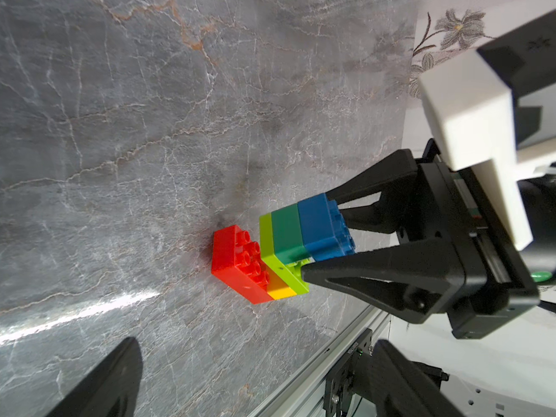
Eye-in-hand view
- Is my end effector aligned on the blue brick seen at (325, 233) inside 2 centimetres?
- no
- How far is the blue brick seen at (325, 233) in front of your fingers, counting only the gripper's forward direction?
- about 81 millimetres
